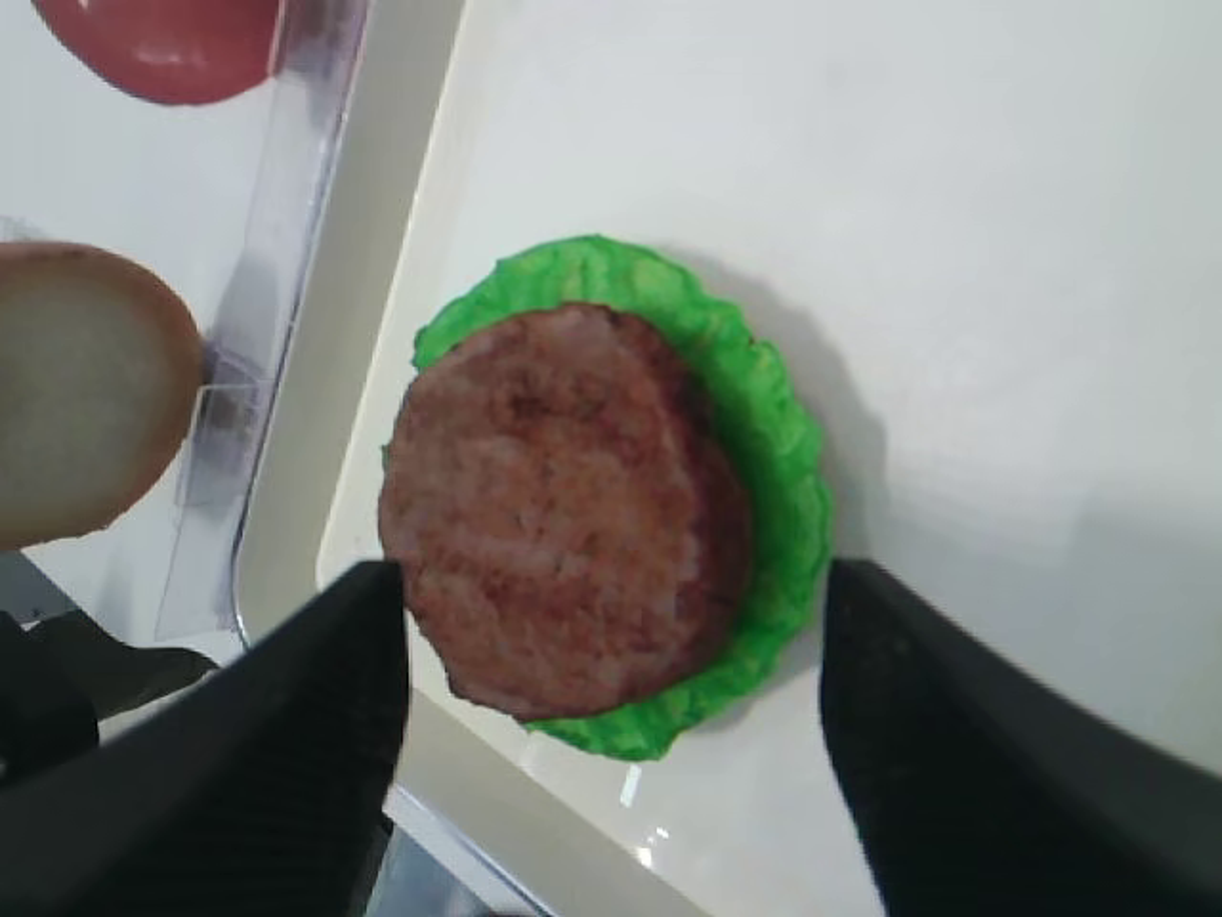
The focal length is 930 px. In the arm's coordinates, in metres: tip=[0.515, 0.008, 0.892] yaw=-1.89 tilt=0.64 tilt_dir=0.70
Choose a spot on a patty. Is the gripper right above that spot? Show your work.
Patty: pixel (566, 507)
Spot straight below the gripper: (817, 535)
Error right in the picture ≈ -0.042 m
Error up in the picture ≈ 0.005 m
Picture right, in the arm's axes = (cos(yaw), sin(yaw)) = (cos(-1.89), sin(-1.89)) = (-0.314, -0.949)
Picture up, in the arm's axes = (-sin(yaw), cos(yaw)) = (0.949, -0.314)
Move = error right × picture right + error up × picture up = -0.042 × (-0.314, -0.949) + 0.005 × (0.949, -0.314) = (0.018, 0.038) m
Target = tip + move = (0.515, 0.008) + (0.018, 0.038) = (0.533, 0.046) m
Length of the move = √(0.018² + 0.038²) = 0.042 m
Lined up (within 0.02 m)? 0.042 ≥ 0.02, so no
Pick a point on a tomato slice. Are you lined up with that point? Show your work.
Tomato slice: pixel (172, 52)
Spot straight below the gripper: (817, 535)
Error right in the picture ≈ -0.167 m
Error up in the picture ≈ 0.114 m
Picture right, in the arm's axes = (cos(yaw), sin(yaw)) = (cos(-1.89), sin(-1.89)) = (-0.314, -0.949)
Picture up, in the arm's axes = (-sin(yaw), cos(yaw)) = (0.949, -0.314)
Move = error right × picture right + error up × picture up = -0.167 × (-0.314, -0.949) + 0.114 × (0.949, -0.314) = (0.161, 0.123) m
Target = tip + move = (0.515, 0.008) + (0.161, 0.123) = (0.676, 0.131) m
Length of the move = √(0.161² + 0.123²) = 0.203 m
Lined up (within 0.02 m)? 0.203 ≥ 0.02, so no
